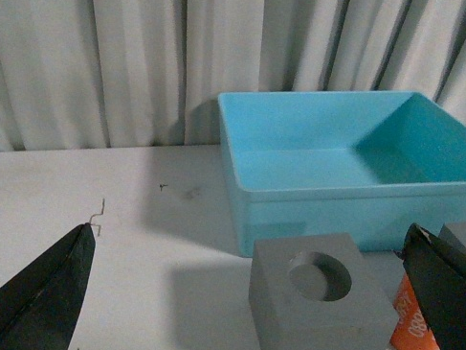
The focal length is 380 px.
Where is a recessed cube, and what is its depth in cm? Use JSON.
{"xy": [324, 316], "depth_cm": 27.7}
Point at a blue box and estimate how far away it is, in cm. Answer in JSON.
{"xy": [363, 165], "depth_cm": 59.2}
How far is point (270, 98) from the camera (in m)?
0.578
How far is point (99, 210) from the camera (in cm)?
49.9
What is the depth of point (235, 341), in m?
0.346
